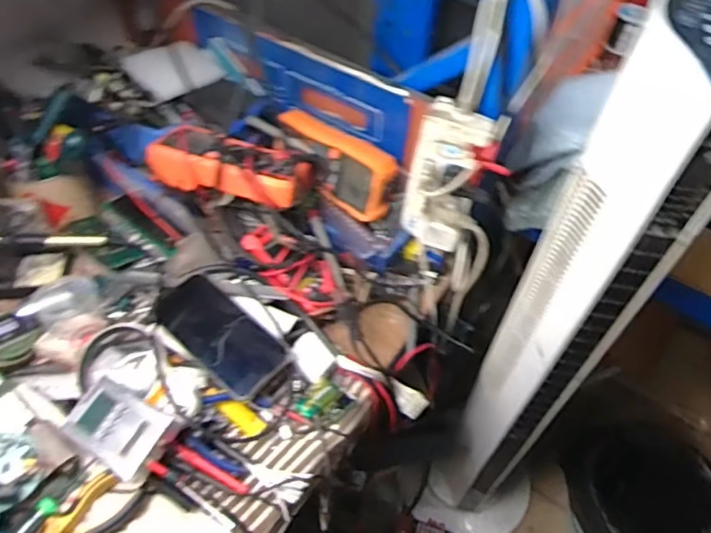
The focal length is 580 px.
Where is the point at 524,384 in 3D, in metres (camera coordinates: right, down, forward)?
(0.223, 0.156, 0.760)

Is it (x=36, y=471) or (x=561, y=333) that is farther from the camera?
(x=561, y=333)

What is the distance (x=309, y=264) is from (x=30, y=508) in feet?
1.208

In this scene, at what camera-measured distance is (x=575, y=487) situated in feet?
3.456

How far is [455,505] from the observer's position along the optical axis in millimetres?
1135

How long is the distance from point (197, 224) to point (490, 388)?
1.646 feet

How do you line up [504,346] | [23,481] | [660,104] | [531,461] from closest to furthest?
[660,104], [23,481], [504,346], [531,461]

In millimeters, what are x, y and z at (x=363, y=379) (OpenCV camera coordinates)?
(10, 130, 665)

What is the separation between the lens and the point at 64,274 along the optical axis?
0.714 meters

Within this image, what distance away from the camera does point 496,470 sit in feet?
3.160

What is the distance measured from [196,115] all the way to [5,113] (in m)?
0.225

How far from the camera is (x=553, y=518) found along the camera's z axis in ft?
4.026

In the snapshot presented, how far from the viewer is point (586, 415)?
1.219 meters

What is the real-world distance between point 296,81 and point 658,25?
44.8 cm

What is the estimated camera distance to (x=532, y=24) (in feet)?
1.770

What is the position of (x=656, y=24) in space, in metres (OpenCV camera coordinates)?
(0.238, -0.192, 0.456)

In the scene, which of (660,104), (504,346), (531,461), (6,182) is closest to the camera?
(660,104)

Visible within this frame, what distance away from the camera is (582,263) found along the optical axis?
0.597 m

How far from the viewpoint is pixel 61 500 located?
0.542 metres

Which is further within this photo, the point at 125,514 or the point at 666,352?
the point at 666,352

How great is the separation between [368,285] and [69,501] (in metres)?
0.382

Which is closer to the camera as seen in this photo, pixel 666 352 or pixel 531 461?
pixel 531 461

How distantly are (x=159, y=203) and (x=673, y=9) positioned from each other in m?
0.532
